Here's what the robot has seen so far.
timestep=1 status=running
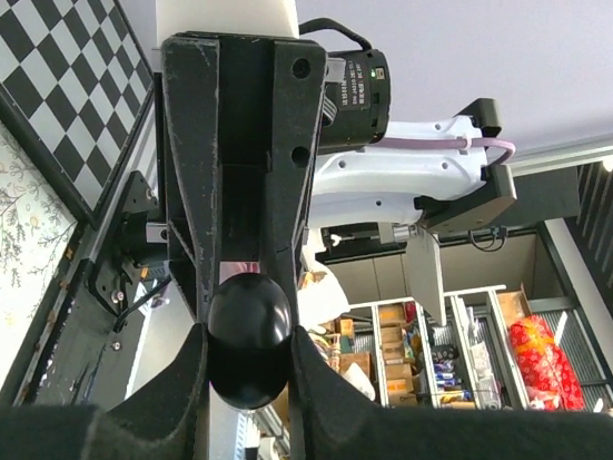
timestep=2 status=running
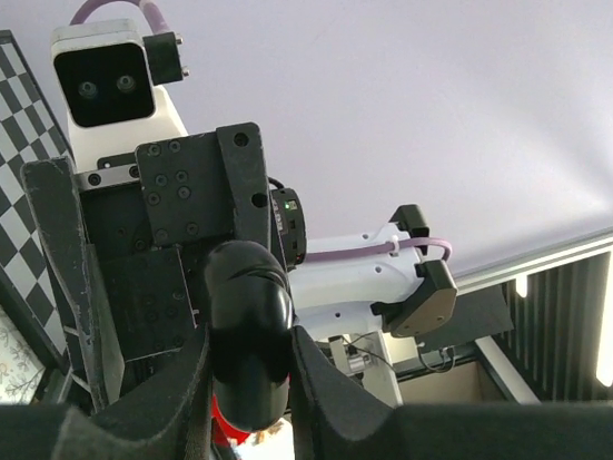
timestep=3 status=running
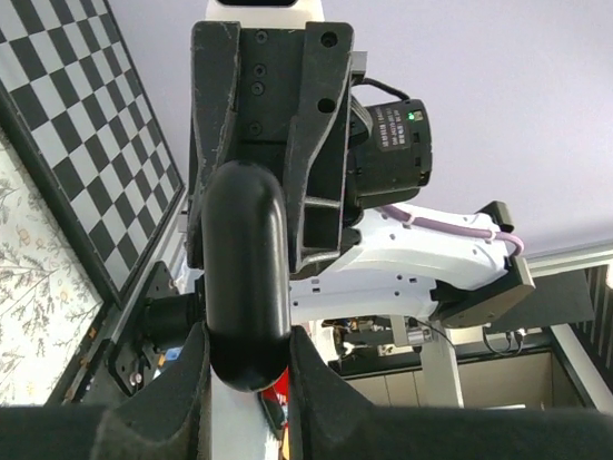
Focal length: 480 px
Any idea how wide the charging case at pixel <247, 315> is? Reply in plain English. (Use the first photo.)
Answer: The charging case at pixel <247, 315> measures 21 mm across.
